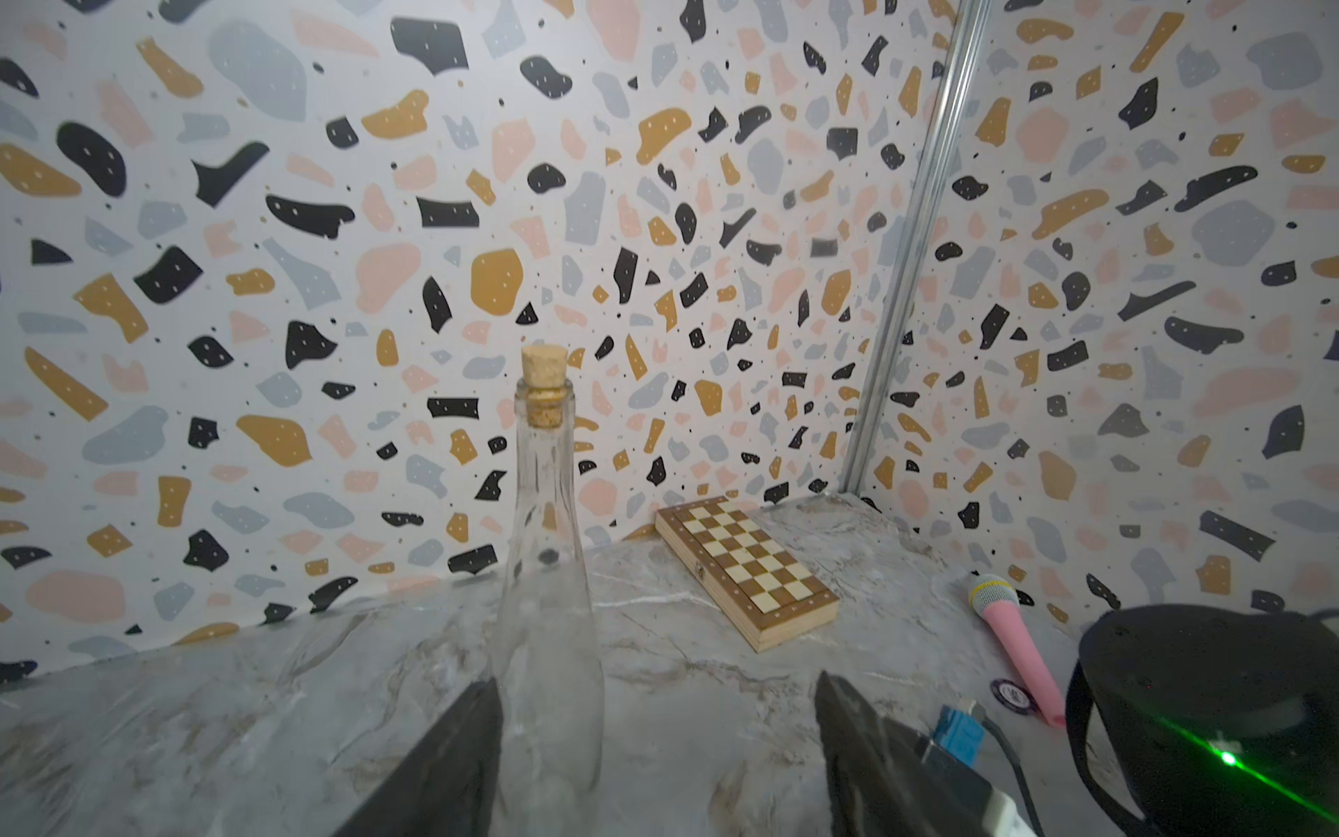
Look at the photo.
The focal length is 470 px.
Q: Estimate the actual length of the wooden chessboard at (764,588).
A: ~9.2 in.
